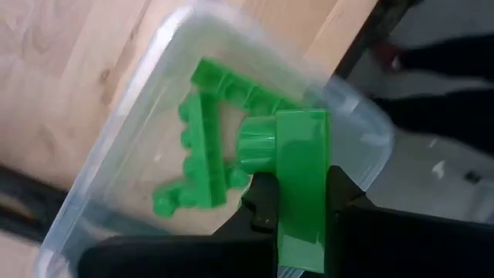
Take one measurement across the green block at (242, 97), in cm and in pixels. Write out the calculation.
Physical size ~ 3.1 cm
Opposite edges: (238, 107), (251, 81)
Size in the image = sqrt((251 - 238)**2 + (107 - 81)**2) = 29 px
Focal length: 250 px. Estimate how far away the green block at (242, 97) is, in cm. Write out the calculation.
Distance = focal length * physical size / size in the image = 250 * 3.1 / 29 = 26.7 cm
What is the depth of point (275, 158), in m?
0.103
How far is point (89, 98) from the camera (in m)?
0.297
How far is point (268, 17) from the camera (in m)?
0.296
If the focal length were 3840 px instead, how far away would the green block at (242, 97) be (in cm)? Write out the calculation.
Distance = focal length * physical size / size in the image = 3840 * 3.1 / 29 = 410.5 cm
